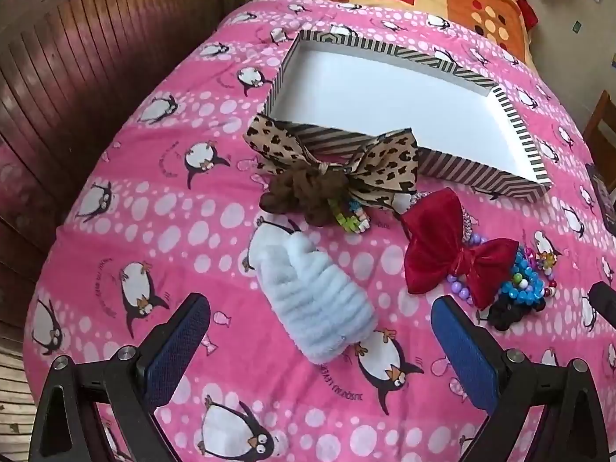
If the robot picked up the pale blue fuzzy scrunchie at (x=319, y=303), it would carry it to the striped box at (x=477, y=170) by moving it to the right in the frame.
the depth move for the striped box at (x=477, y=170) to reach the pale blue fuzzy scrunchie at (x=319, y=303), relative to the camera, is closer
In the image, the brown scrunchie at (x=306, y=197) is, relative to the striped box at (x=477, y=170), on the left.
For the pale blue fuzzy scrunchie at (x=319, y=303) versus the striped box at (x=477, y=170) in the camera frame, the vertical direction is down.
the on-screen vertical direction for getting the pale blue fuzzy scrunchie at (x=319, y=303) to the brown scrunchie at (x=306, y=197) is up
Given the location of the pale blue fuzzy scrunchie at (x=319, y=303), the move that brings the leopard print bow at (x=386, y=165) there in camera terms is 51 millimeters to the left, 89 millimeters down and 50 millimeters back.
